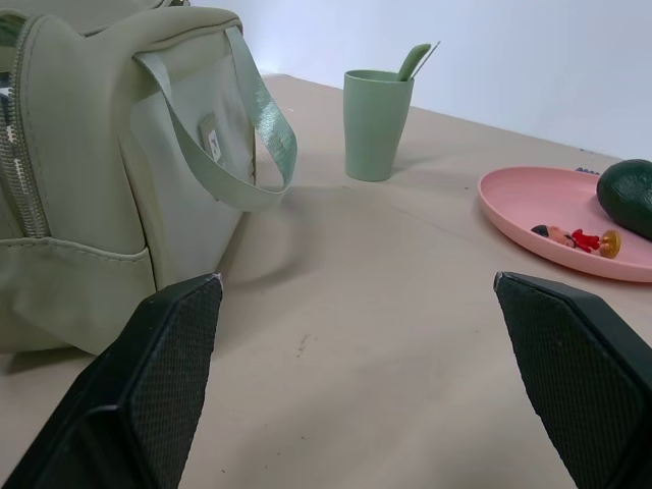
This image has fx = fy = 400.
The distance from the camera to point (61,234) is 16 centimetres.
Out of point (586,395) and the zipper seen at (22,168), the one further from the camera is the zipper seen at (22,168).
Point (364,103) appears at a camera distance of 39 centimetres.
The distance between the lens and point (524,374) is 9 centimetres.
